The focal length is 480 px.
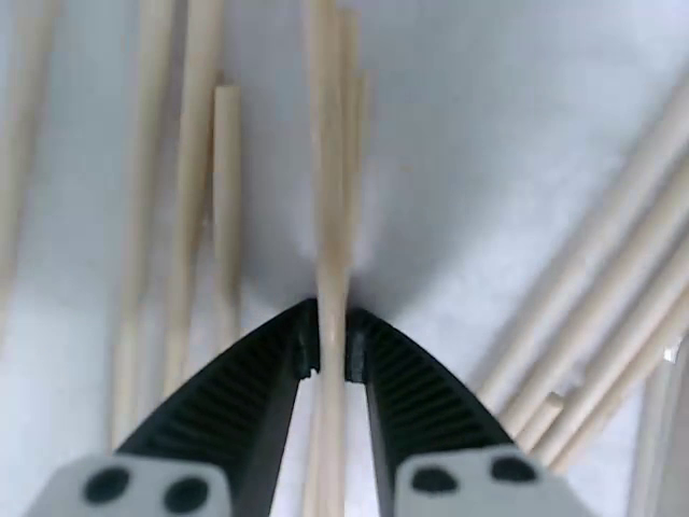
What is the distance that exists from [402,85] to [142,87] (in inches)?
2.16

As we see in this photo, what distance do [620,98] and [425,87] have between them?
0.040 metres

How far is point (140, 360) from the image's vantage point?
0.139m

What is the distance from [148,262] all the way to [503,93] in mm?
94

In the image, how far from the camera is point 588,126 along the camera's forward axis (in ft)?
0.341

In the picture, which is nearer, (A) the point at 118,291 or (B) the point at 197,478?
(B) the point at 197,478

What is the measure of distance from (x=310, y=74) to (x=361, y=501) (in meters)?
0.124

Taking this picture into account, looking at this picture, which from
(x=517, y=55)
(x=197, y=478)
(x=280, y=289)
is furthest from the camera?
(x=280, y=289)

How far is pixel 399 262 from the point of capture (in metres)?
0.123

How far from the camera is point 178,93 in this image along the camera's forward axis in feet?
0.345

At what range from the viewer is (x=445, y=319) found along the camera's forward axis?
0.130 m

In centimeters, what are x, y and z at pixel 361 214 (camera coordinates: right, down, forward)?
(0.2, -1.1, 11.8)

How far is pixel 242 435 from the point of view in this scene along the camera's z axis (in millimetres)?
88

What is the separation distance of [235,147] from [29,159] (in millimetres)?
46

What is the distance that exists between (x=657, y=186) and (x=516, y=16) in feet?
0.163

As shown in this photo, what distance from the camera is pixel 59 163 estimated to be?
0.363ft

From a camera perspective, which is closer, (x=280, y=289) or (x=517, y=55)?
(x=517, y=55)

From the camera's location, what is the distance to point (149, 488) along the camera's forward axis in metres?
0.072

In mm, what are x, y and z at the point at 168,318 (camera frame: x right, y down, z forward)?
(-50, 16, 132)

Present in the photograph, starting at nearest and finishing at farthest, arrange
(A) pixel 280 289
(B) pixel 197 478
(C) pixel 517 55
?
1. (B) pixel 197 478
2. (C) pixel 517 55
3. (A) pixel 280 289

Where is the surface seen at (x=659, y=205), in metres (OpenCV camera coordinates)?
(0.069, -0.012, 0.110)

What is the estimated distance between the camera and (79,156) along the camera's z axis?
110mm
